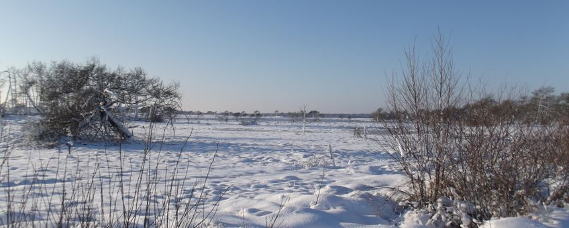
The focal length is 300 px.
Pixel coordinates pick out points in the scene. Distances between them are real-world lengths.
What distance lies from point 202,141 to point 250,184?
10.3 meters

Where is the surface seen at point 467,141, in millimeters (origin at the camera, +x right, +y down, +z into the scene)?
(2596, 395, 4309)

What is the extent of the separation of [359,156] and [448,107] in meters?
7.62

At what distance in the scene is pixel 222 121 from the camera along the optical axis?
158 ft

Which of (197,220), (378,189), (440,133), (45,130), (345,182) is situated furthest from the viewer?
(45,130)

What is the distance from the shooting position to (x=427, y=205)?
176 inches

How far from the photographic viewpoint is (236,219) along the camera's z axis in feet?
12.7

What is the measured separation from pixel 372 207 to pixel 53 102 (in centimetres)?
1481

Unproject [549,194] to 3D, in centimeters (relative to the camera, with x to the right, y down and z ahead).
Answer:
(356, 109, 407)

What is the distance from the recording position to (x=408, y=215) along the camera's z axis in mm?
4285

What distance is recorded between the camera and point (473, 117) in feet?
14.3

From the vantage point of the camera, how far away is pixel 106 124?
1362 centimetres

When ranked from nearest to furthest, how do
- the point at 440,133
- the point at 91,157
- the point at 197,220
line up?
the point at 197,220, the point at 440,133, the point at 91,157

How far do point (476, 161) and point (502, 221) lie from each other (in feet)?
3.03

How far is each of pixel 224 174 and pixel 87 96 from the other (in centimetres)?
1009

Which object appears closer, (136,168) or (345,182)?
(345,182)

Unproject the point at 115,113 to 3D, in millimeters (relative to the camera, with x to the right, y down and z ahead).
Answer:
(-7791, -15, 13953)

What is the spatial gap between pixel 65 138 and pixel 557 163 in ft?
53.2

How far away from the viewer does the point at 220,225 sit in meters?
3.50

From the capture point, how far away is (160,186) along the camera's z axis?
603cm

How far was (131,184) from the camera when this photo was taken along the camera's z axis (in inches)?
243

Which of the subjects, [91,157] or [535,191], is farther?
[91,157]

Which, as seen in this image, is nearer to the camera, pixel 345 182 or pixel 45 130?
pixel 345 182
